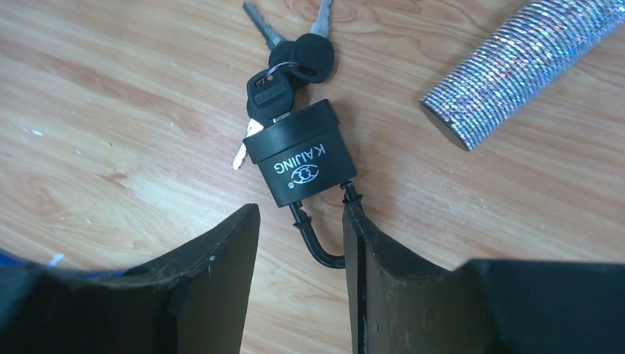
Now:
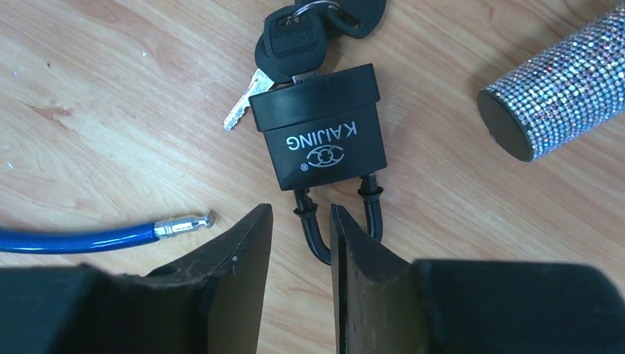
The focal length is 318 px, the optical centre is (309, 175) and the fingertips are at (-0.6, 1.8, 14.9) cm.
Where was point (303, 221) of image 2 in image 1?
[302, 231]
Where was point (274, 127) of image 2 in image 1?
[263, 158]
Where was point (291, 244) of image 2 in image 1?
[299, 255]
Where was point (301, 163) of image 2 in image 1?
[288, 182]
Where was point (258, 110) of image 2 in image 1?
[249, 148]
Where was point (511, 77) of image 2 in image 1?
[436, 87]
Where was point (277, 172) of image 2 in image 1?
[273, 194]
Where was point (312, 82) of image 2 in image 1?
[284, 120]
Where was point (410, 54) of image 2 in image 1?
[364, 86]
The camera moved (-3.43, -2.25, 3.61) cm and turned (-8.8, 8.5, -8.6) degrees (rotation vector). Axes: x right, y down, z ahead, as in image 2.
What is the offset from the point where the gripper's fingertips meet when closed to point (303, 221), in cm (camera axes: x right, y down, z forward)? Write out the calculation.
Same point in image 1: (302, 231)
Lens distortion: small
Corrected for the turn = (302, 231) rotated by (8.8, -8.5, 8.6) degrees = (250, 177)
Parallax in x = 250 - 303 = -53 px
Pixels from centre = 250 - 309 = -59 px
Depth = (focal length * move right - pixels from centre * move ahead) / parallax = (318 * (-3.43) - (-59) * 3.61) / (-53) = (-1090.74 - (-212.99)) / (-53) = -877.75 / (-53) = 16.6 cm
Right of the camera = (x - centre x) * depth / focal length = (303 - 309) * 16.6 / 318 = -0.3 cm
Down from the camera = (y - centre y) * depth / focal length = (221 - 175) * 16.6 / 318 = 2.4 cm
Offset = (right, down, depth) - fingertips = (-0.3, 2.4, 16.6) - (-0.6, 1.8, 14.9) = (0.3, 0.6, 1.7) cm
If I closed now, would that point be between the fingertips? maybe
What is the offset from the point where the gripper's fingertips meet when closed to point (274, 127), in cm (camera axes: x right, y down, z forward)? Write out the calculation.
Same point in image 1: (263, 158)
Lens distortion: small
Corrected for the turn = (263, 158) rotated by (8.8, -8.5, 8.6) degrees = (219, 96)
Parallax in x = 219 - 274 = -55 px
Pixels from centre = 219 - 309 = -90 px
Depth = (focal length * move right - pixels from centre * move ahead) / parallax = (318 * (-3.43) - (-90) * 3.61) / (-55) = (-1090.74 - (-324.9)) / (-55) = -765.84 / (-55) = 13.9 cm
Right of the camera = (x - centre x) * depth / focal length = (274 - 309) * 13.9 / 318 = -1.5 cm
Down from the camera = (y - centre y) * depth / focal length = (127 - 175) * 13.9 / 318 = -2.1 cm
Offset = (right, down, depth) - fingertips = (-1.5, -2.1, 13.9) - (-0.6, 1.8, 14.9) = (-0.9, -3.9, -1.0) cm
If I closed now, would that point be between the fingertips? no
